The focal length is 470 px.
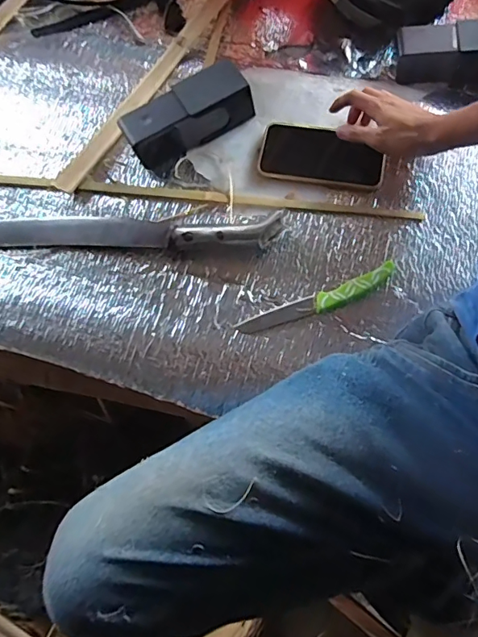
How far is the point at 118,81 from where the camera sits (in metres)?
0.633

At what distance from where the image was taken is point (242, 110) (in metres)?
0.570

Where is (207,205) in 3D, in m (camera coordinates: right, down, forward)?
(-0.034, -0.138, 0.564)

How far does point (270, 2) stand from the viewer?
2.161 ft

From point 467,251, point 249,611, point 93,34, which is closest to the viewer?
point 249,611

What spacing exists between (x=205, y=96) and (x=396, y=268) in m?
0.299

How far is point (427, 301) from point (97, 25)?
618 millimetres

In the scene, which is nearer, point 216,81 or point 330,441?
point 330,441

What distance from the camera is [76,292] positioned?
1.847ft

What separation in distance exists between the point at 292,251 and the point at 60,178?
0.998 feet

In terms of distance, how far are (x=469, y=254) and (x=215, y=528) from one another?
1.233ft

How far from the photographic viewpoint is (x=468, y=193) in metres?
0.510

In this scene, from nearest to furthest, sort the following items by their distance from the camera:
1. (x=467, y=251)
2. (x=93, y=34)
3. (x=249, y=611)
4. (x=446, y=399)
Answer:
(x=446, y=399) → (x=249, y=611) → (x=467, y=251) → (x=93, y=34)

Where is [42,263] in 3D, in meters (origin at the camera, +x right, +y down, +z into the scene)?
(-0.222, -0.068, 0.580)

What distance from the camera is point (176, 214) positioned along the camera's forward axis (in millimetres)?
572

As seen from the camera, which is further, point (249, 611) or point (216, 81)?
point (216, 81)

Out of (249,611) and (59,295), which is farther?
(59,295)

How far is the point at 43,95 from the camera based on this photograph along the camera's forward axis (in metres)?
0.644

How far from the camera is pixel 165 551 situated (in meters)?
0.363

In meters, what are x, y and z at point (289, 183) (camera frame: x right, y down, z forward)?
(0.064, -0.164, 0.551)

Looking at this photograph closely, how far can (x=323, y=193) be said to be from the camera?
54.2cm

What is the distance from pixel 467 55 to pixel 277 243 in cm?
34.2

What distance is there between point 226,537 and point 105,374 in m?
0.247
